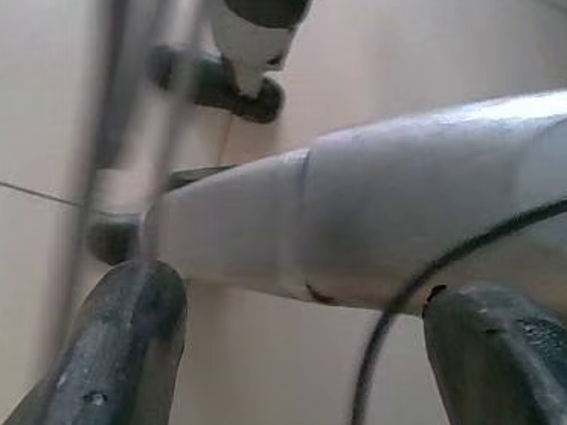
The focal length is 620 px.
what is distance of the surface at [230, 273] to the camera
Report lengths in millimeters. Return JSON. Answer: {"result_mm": 348}
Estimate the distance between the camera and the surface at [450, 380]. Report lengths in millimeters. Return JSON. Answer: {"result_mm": 92}
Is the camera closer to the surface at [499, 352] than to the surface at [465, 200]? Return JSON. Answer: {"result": true}
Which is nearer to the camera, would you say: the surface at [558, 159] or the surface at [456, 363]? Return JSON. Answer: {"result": "surface at [456, 363]"}
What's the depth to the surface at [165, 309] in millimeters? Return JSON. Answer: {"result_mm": 84}
